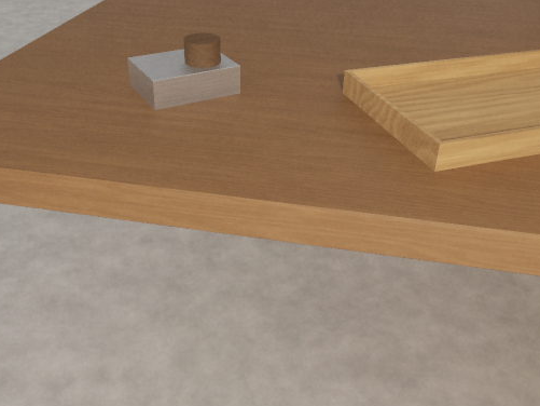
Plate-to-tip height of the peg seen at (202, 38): 2.1 centimetres
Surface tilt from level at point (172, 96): 90°
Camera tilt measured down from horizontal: 33°
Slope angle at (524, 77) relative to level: 0°
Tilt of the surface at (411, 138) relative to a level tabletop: 90°
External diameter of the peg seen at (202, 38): 3.1 centimetres
